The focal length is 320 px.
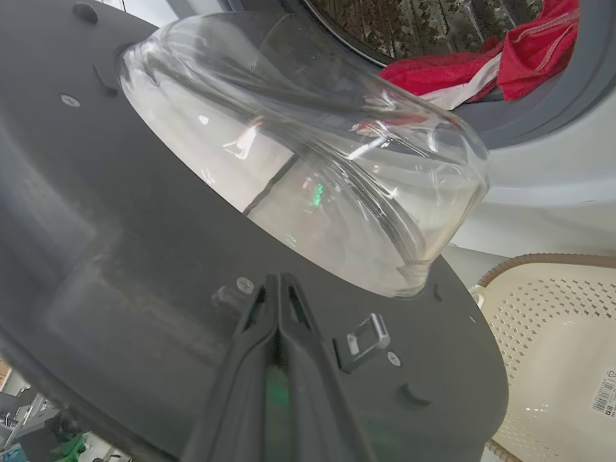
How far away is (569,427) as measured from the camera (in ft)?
1.347

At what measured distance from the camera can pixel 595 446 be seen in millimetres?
382

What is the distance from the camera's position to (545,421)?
0.433m

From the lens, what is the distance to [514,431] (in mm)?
434

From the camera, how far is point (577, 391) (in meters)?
0.424

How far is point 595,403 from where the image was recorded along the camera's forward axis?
40.4 centimetres

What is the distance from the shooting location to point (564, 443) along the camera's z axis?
0.405m

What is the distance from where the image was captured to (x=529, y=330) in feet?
1.443

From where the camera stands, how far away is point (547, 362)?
0.453 meters
